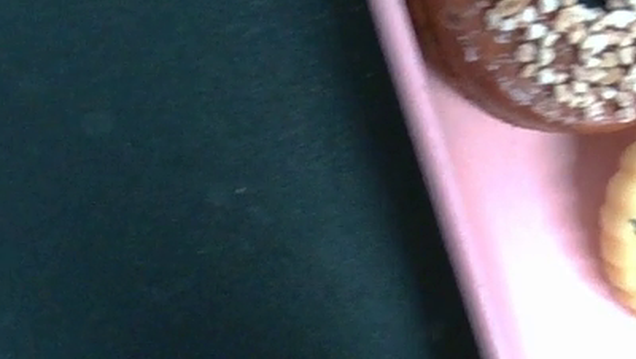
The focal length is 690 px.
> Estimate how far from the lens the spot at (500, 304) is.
104 millimetres
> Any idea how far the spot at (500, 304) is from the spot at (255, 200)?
40 millimetres
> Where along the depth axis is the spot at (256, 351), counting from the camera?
103 millimetres
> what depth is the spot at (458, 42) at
84 millimetres
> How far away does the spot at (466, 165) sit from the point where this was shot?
100 millimetres
